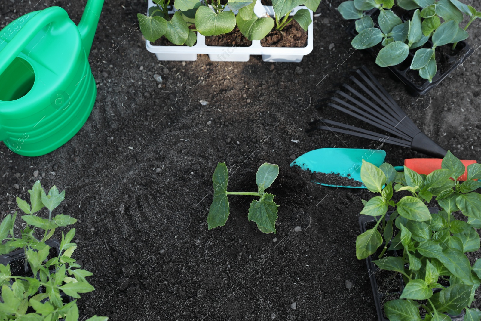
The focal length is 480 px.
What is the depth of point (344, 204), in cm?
79.6
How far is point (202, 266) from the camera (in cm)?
77.4
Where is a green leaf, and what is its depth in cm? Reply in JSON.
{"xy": [219, 198], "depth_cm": 72.7}
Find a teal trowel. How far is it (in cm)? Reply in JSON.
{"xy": [340, 163], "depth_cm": 79.1}
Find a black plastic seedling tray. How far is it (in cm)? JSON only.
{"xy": [404, 66], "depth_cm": 82.4}
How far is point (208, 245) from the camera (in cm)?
78.0
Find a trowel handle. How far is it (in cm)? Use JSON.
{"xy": [432, 165], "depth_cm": 77.2}
